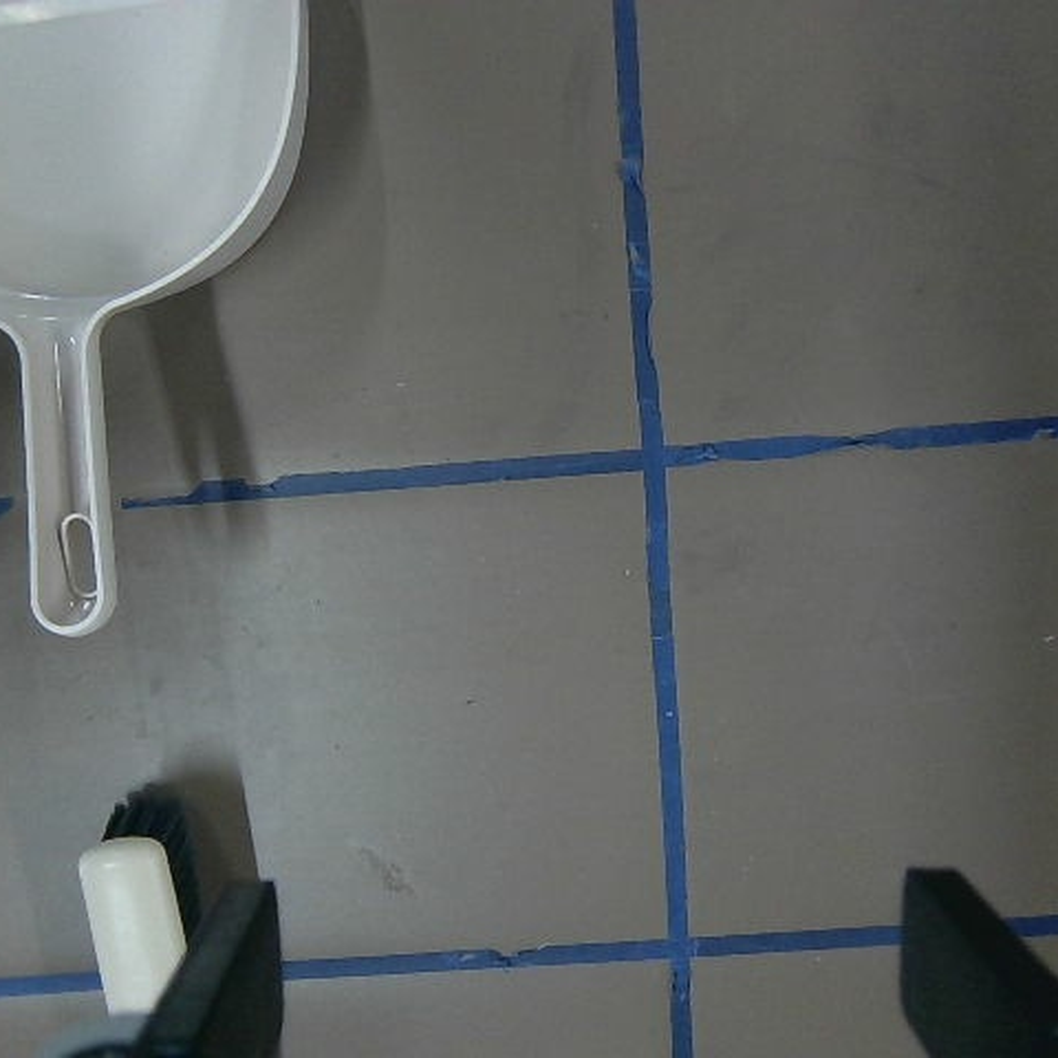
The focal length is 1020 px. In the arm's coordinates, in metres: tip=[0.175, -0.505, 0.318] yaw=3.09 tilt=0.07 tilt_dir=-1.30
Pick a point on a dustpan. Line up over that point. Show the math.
Dustpan: at (60, 153)
Going straight down, the gripper lands at: (554, 627)
Gap right in the picture ≈ -0.221 m
Gap up in the picture ≈ 0.222 m
Picture right, in the arm's axes = (cos(yaw), sin(yaw)) = (cos(3.09), sin(3.09)) = (-0.999, 0.052)
Picture up, in the arm's axes = (-sin(yaw), cos(yaw)) = (-0.052, -0.999)
Move = gap right · picture right + gap up · picture up = -0.221 · (-0.999, 0.052) + 0.222 · (-0.052, -0.999) = (0.209, -0.233) m
Goal = tip + move = (0.175, -0.505) + (0.209, -0.233) = (0.384, -0.738) m
Distance to move = √(0.209² + (-0.233)²) = 0.313 m
Lined up before the move (within 0.02 m)? 0.313 ≥ 0.02, so no
